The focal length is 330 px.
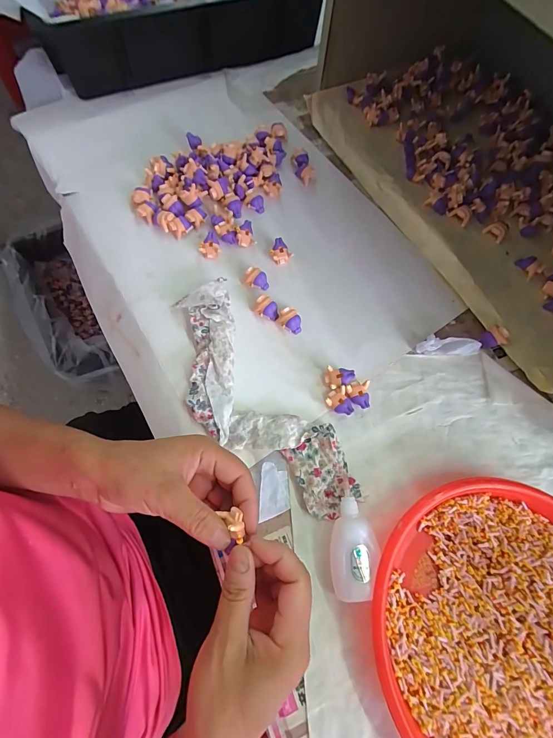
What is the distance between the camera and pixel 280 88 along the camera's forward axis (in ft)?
1.675

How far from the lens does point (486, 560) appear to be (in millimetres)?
291

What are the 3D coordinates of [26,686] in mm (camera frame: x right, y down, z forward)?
(-150, 190, 195)

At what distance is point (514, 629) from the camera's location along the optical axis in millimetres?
265

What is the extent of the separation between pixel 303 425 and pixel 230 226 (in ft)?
0.882

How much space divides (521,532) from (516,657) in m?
0.095

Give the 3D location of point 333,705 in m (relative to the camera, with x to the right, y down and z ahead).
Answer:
(0.046, 0.270, 0.262)

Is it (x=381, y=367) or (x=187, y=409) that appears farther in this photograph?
(x=381, y=367)

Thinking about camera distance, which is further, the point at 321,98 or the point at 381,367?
the point at 321,98

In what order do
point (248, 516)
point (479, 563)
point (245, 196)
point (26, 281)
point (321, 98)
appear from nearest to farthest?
point (248, 516) → point (479, 563) → point (245, 196) → point (321, 98) → point (26, 281)

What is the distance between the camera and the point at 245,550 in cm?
23.4

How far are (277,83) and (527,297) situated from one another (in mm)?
484

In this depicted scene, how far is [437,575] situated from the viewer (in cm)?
29.7

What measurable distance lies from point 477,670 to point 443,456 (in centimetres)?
17.0

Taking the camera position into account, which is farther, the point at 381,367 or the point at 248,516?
the point at 381,367

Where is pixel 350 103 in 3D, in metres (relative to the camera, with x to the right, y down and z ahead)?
(0.117, -0.417, 0.512)

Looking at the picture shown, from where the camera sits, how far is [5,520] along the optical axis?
22.8 cm

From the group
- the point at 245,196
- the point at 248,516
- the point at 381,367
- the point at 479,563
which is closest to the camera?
the point at 248,516

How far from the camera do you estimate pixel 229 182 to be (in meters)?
0.436

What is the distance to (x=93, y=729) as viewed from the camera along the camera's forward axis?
243 millimetres

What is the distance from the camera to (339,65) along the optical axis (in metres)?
0.499

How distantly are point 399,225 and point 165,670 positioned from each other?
57.7cm

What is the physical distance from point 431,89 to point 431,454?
0.571m
